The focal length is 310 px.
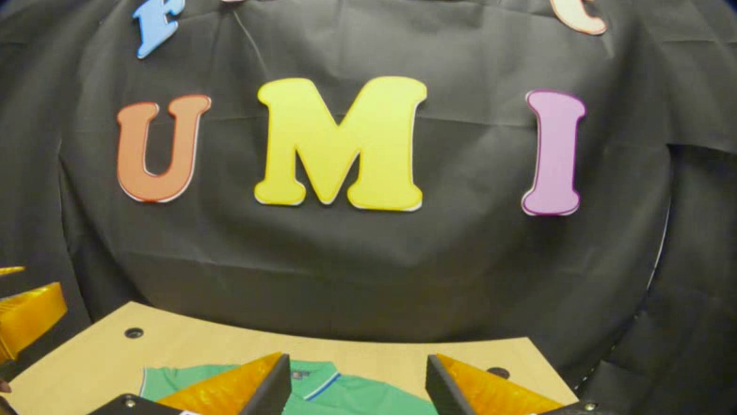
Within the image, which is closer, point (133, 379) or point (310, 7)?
point (133, 379)

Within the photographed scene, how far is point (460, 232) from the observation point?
603mm

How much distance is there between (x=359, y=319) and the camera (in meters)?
0.65

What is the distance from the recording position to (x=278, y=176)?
61.9 cm

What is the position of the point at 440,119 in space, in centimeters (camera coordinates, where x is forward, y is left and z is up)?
(59.9, -15.1, 20.8)

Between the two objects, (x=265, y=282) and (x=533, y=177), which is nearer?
(x=533, y=177)

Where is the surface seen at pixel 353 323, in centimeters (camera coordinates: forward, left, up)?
(65.5, 3.4, -30.3)

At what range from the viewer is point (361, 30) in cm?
60.5

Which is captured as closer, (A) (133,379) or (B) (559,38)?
(A) (133,379)

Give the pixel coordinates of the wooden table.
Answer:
(88, 364)

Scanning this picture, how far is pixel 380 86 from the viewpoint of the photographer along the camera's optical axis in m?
0.60

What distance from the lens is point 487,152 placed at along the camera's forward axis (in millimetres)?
590

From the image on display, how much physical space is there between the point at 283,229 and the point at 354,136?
0.26m

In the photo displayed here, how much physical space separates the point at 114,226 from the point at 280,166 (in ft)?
1.75

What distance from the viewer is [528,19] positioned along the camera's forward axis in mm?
587

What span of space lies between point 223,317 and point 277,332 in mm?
147

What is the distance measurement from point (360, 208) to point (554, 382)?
59.8 centimetres

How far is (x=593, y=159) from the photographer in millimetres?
571
